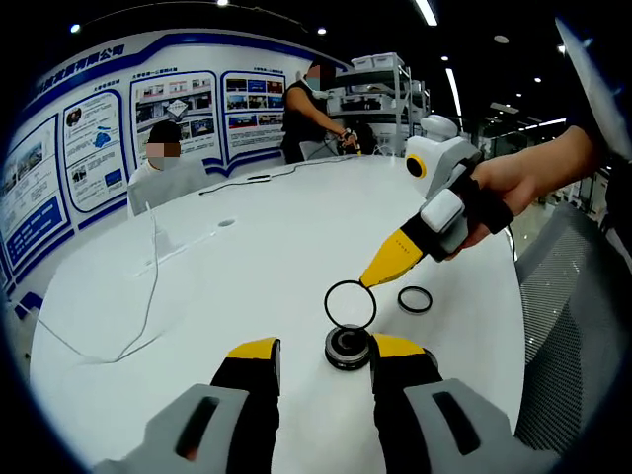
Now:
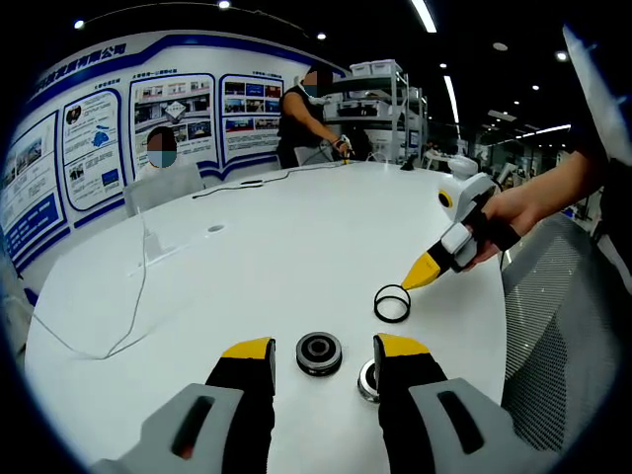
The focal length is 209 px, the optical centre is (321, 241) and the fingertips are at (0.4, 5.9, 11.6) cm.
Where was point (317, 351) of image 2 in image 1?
[347, 344]
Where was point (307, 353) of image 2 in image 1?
[337, 346]
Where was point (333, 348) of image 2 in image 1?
[363, 340]
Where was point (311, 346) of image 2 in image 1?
[341, 338]
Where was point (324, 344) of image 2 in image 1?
[354, 337]
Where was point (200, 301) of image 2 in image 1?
[214, 298]
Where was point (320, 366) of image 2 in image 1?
[350, 360]
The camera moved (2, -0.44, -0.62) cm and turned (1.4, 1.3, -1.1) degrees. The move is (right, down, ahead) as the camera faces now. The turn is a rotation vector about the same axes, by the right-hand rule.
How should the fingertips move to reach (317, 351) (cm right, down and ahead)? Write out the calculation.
Same point in image 1: (347, 344)
Lens distortion: too large to triangulate
Depth by eye ≈ 17.0 cm
Right of the camera ≈ -0.4 cm
Down from the camera ≈ 9.8 cm
From the fingertips = (right, down, depth) - fingertips = (-0.4, 9.8, 17.0) - (0.4, 5.9, 11.6) = (-0.8, 3.9, 5.4) cm
Between the fingers? no
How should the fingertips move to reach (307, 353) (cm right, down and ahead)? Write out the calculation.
Same point in image 1: (337, 346)
Lens distortion: too large to triangulate
Depth by eye ≈ 16.9 cm
Right of the camera ≈ -1.3 cm
Down from the camera ≈ 10.0 cm
From the fingertips = (right, down, depth) - fingertips = (-1.3, 10.0, 16.9) - (0.4, 5.9, 11.6) = (-1.7, 4.1, 5.3) cm
Between the fingers? no
